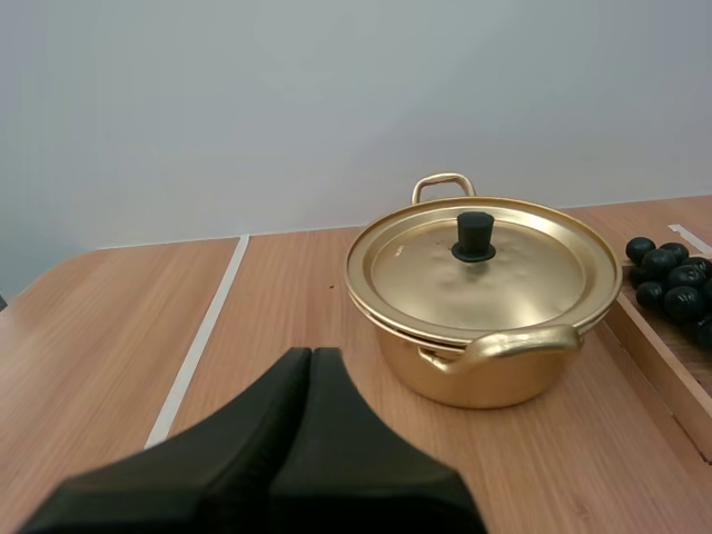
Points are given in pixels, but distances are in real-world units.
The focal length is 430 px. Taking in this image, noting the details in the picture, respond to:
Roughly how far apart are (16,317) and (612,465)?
49.5 cm

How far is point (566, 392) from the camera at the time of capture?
0.896 ft

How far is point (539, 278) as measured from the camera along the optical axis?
0.840 ft

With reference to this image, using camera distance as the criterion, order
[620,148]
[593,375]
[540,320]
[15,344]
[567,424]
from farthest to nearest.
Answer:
[620,148]
[15,344]
[593,375]
[567,424]
[540,320]

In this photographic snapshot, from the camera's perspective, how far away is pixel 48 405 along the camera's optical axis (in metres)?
0.30

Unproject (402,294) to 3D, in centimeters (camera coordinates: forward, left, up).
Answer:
(26.2, -2.3, -1.7)

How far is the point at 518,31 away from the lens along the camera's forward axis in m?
0.39

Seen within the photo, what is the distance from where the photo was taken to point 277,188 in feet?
1.56

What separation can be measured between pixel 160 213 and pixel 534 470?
445 mm

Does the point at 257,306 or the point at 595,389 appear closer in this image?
the point at 595,389

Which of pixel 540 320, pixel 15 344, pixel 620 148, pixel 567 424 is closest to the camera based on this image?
pixel 540 320

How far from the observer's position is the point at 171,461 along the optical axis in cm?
6.2

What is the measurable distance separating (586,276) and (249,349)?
24.3cm

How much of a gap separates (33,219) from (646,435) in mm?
608

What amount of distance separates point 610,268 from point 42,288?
20.36 inches

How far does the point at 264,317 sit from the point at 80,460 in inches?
6.22

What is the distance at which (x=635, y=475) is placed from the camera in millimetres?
224

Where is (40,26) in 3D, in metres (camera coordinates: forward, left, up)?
(0.383, 0.288, 0.214)

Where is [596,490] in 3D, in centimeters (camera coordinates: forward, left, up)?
(21.9, -11.9, -11.5)

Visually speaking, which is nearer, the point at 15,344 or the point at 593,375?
the point at 593,375

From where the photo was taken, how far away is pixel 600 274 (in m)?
0.25

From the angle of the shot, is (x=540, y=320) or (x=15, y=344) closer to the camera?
(x=540, y=320)

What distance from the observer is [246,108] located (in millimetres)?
427
